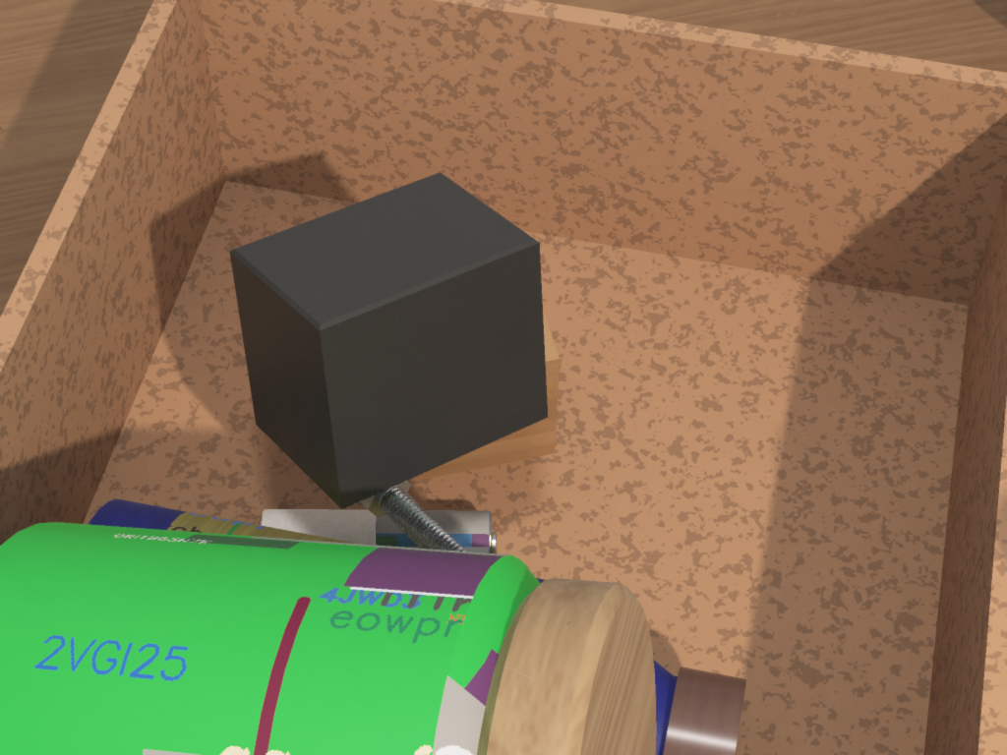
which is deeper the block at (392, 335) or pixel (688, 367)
pixel (688, 367)
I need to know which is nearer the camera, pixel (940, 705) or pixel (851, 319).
pixel (940, 705)
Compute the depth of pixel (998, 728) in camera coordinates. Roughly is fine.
34 centimeters
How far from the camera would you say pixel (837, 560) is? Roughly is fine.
45 centimeters
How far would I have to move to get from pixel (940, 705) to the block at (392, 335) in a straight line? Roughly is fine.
14 centimeters
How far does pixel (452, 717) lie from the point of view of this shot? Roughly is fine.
29 centimeters
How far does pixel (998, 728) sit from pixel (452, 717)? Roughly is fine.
11 centimeters
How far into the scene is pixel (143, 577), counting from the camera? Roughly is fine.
31 centimeters
